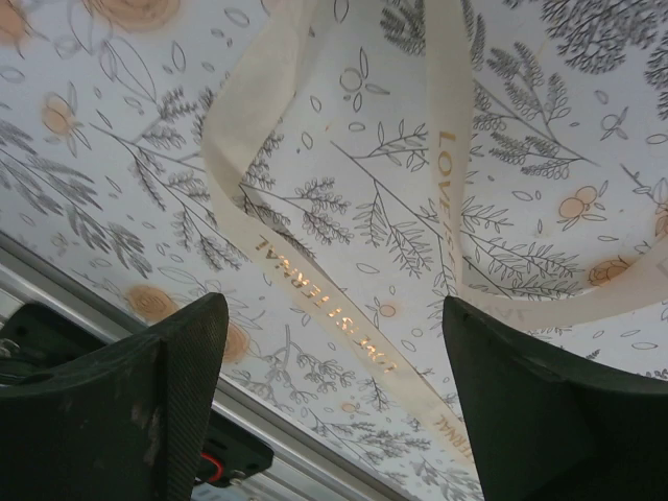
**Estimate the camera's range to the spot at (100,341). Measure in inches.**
About 10.0in from the camera.

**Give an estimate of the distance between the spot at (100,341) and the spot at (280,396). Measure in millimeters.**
I get 118mm.

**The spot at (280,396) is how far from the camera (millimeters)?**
Around 266mm.

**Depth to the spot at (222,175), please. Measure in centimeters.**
Its depth is about 18.0cm.

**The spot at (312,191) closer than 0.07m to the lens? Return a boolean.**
false

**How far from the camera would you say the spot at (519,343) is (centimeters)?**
Around 9.4cm.

